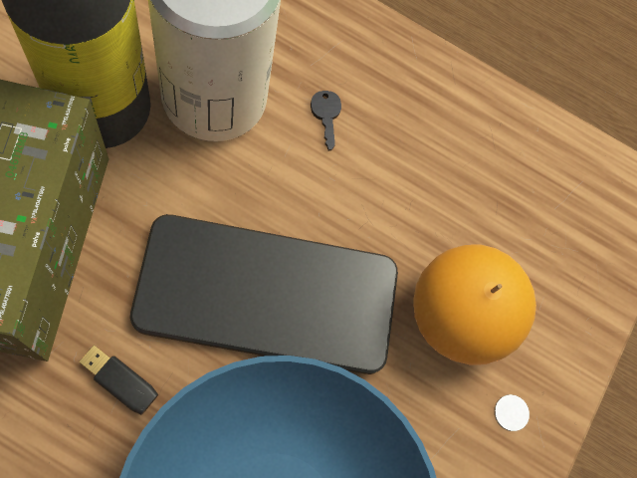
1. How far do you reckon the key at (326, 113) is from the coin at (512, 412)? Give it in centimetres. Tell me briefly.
About 21.5 cm, straight-line.
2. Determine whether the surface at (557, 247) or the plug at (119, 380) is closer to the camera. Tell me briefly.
The plug at (119, 380) is closer.
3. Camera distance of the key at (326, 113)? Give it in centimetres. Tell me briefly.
Roughly 48.1 cm.
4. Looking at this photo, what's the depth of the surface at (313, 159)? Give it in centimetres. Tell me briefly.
About 47.4 cm.
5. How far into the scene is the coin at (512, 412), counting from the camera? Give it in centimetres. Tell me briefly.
43.8 cm.
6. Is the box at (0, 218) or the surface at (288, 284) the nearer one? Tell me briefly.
Should be the box at (0, 218).
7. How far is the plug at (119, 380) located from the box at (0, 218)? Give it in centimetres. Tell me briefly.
Around 11.0 cm, point to point.
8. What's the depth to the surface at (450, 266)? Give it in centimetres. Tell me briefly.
40.6 cm, roughly.
